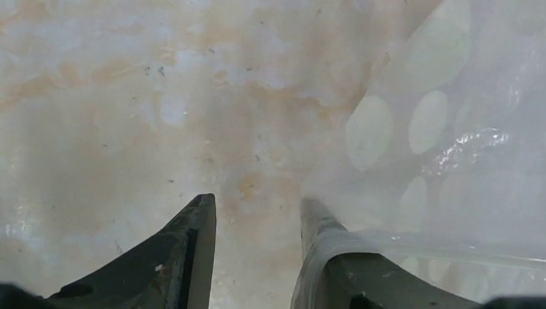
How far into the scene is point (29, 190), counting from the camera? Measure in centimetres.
19.2 centimetres
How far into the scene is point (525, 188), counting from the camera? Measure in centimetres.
32.8 centimetres
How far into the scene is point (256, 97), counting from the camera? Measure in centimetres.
23.8 centimetres
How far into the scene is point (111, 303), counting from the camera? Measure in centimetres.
6.4 centimetres
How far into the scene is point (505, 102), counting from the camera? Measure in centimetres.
31.5 centimetres
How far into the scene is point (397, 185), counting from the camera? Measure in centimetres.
27.8 centimetres
